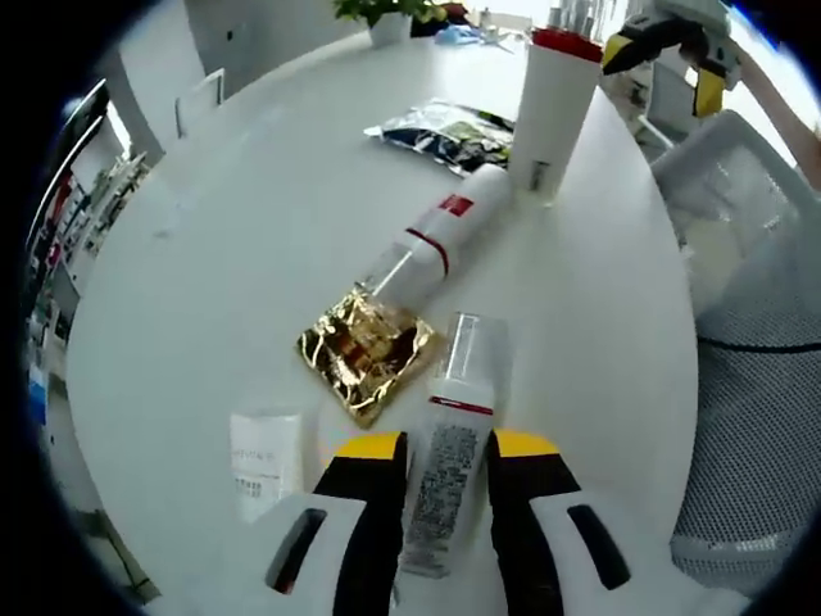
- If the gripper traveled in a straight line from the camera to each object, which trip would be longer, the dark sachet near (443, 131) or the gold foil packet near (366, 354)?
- the dark sachet
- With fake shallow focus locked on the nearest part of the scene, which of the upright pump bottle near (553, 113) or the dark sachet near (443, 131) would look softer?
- the dark sachet
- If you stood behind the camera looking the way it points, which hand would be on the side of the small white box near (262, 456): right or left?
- left
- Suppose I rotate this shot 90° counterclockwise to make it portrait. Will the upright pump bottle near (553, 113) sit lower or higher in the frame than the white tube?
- higher
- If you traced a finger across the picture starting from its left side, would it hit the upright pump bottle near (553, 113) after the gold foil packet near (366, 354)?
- yes
